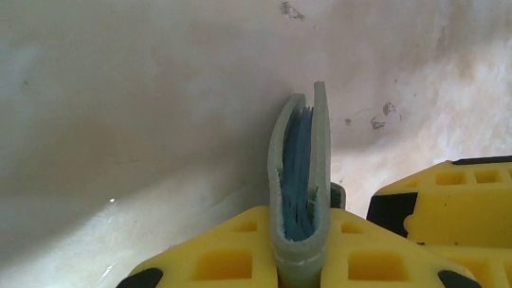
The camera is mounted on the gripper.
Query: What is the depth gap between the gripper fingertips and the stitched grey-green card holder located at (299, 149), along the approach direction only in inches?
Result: 0.4 inches along the approach axis.
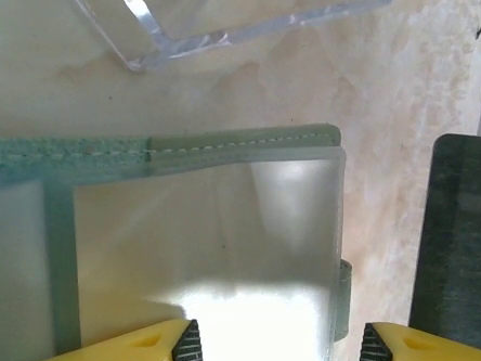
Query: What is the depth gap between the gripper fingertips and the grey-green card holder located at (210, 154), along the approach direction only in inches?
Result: 0.8 inches along the approach axis.
